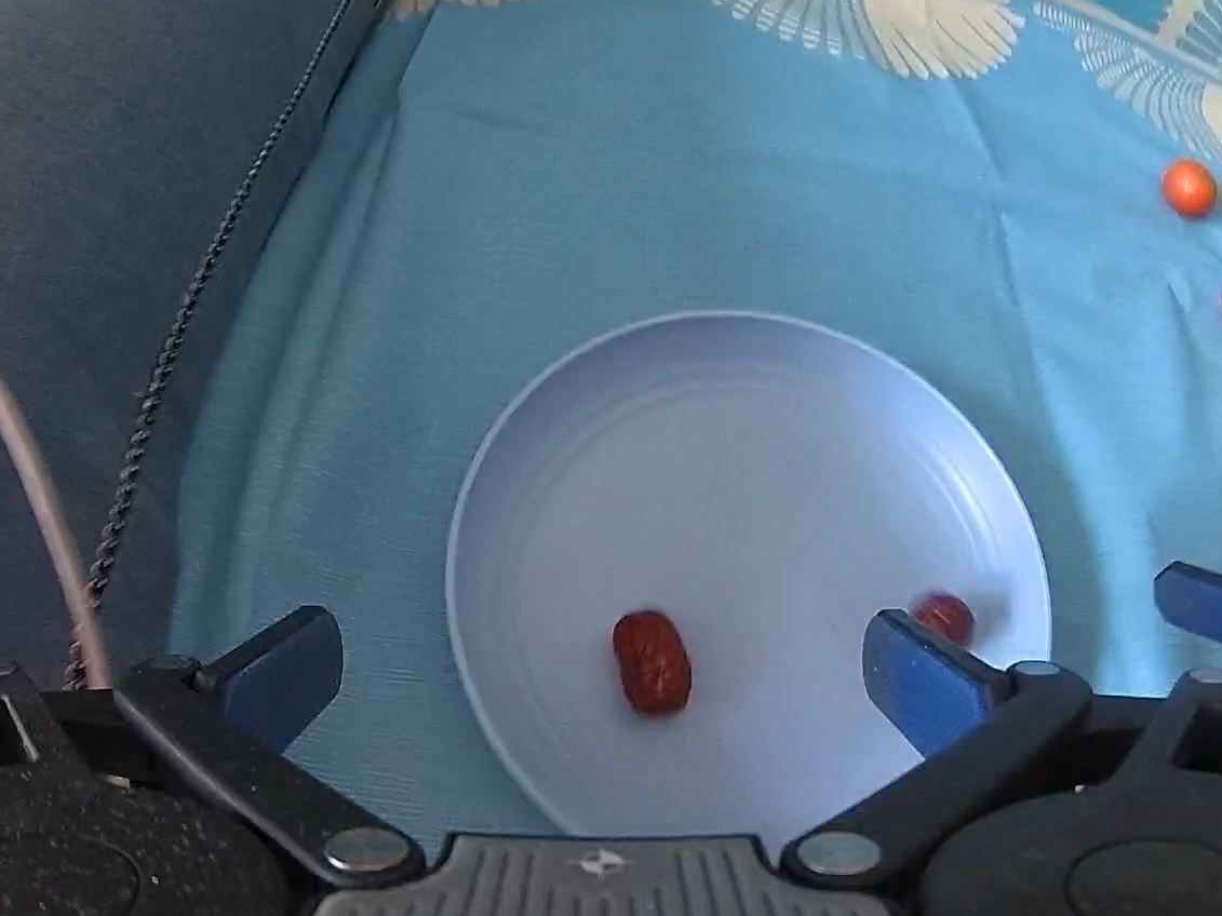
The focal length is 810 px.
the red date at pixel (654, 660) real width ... 21 millimetres
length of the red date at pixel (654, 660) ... 33 millimetres
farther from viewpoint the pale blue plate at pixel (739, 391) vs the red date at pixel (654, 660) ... the pale blue plate
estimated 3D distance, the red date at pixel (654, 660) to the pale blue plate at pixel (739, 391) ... 105 millimetres
